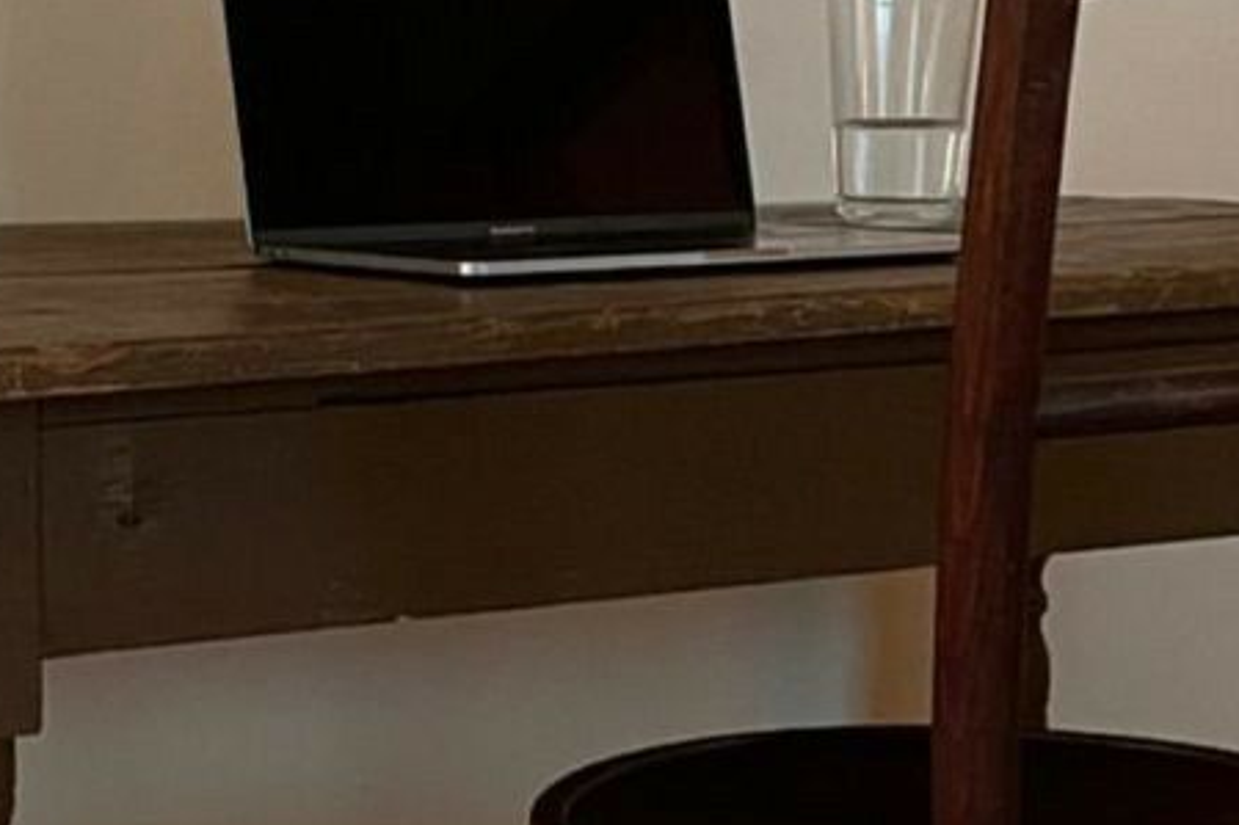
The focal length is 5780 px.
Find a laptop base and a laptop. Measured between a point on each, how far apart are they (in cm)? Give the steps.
Laptop base: pixel (589, 263), depth: about 275.3 cm
Laptop: pixel (495, 67), depth: about 293.8 cm
Gap in the image plane: about 11.6 cm
Depth gap = 293.8 - 275.3 = 18.5 cm
Total distance = sqrt(gap in the image plane^2 + depth gap^2) = sqrt(11.6^2 + 18.5^2) = 21.8 cm
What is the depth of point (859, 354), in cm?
275.7
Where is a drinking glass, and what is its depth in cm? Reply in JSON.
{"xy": [900, 97], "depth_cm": 298.6}
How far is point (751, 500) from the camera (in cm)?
274.4
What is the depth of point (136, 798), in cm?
318.0
